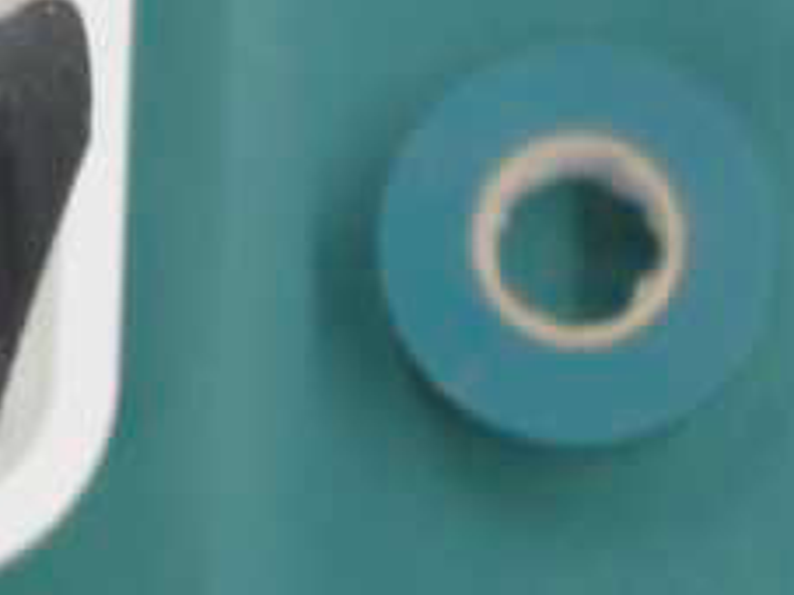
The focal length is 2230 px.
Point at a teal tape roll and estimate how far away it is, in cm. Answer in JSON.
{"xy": [557, 113], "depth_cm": 40.4}
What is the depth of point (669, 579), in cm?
39.5
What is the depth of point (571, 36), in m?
0.426
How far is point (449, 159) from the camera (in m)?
0.401
